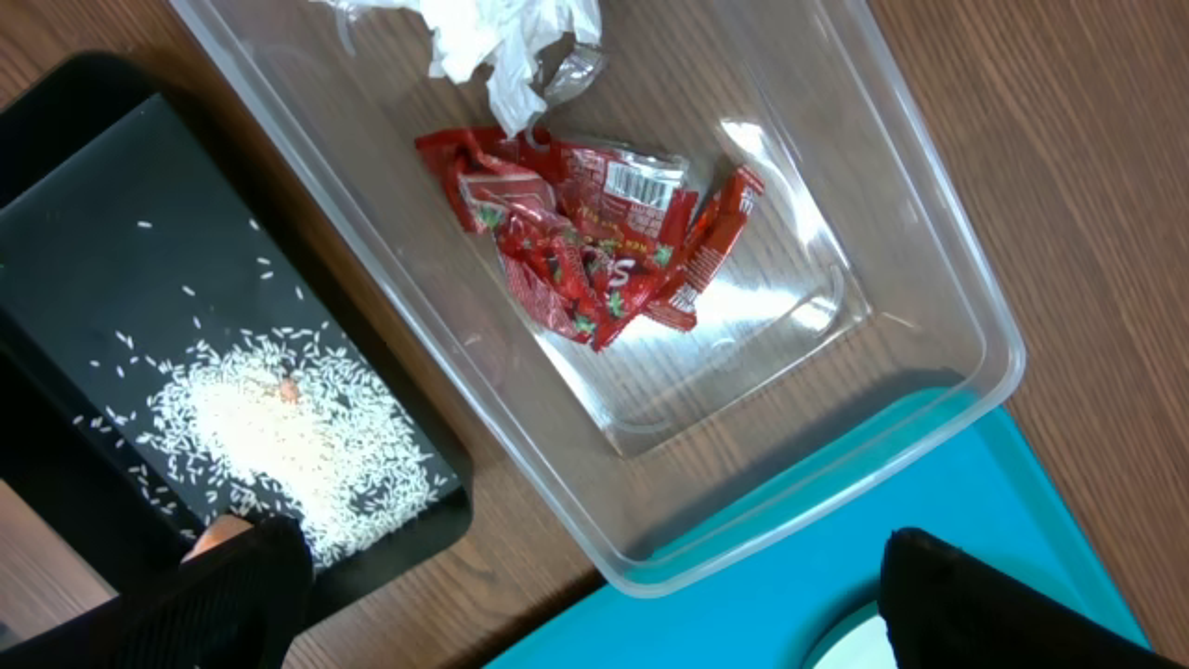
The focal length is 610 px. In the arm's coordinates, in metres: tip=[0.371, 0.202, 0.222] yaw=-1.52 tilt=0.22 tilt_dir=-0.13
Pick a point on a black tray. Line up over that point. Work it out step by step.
Black tray: at (112, 244)
Going straight down, the gripper lands at: (576, 306)
Error right in the image: about -0.234 m
Error up in the image: about 0.026 m
Image right, in the arm's axes = (cos(yaw), sin(yaw)) = (cos(-1.52), sin(-1.52)) = (0.051, -0.999)
Image up, in the arm's axes = (-sin(yaw), cos(yaw)) = (0.999, 0.051)
Move = error right * image right + error up * image up = -0.234 * (0.051, -0.999) + 0.026 * (0.999, 0.051) = (0.014, 0.235) m
Target = tip + move = (0.371, 0.202) + (0.014, 0.235) = (0.385, 0.437) m
Distance to move = sqrt(0.014^2 + 0.235^2) = 0.235 m
Already lined up (within 0.02 m)? 0.235 >= 0.02, so no
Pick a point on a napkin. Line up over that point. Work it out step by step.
Napkin: at (504, 39)
Going straight down, the gripper lands at: (576, 306)
Error right in the image: about -0.029 m
Error up in the image: about 0.112 m
Image right, in the arm's axes = (cos(yaw), sin(yaw)) = (cos(-1.52), sin(-1.52)) = (0.051, -0.999)
Image up, in the arm's axes = (-sin(yaw), cos(yaw)) = (0.999, 0.051)
Move = error right * image right + error up * image up = -0.029 * (0.051, -0.999) + 0.112 * (0.999, 0.051) = (0.110, 0.035) m
Target = tip + move = (0.371, 0.202) + (0.110, 0.035) = (0.481, 0.237) m
Distance to move = sqrt(0.110^2 + 0.035^2) = 0.115 m
Already lined up (within 0.02 m)? 0.115 >= 0.02, so no
